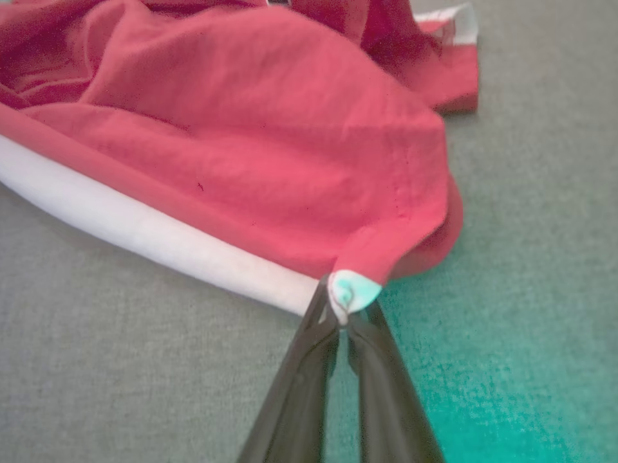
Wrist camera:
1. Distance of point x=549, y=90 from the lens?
Maybe 131 mm.
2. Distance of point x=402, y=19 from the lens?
Maybe 137 mm.
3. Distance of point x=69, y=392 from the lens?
Maybe 111 mm.
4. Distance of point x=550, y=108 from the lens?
Maybe 125 mm.
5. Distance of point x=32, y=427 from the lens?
Maybe 109 mm.
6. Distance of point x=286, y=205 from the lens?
Maybe 114 mm.
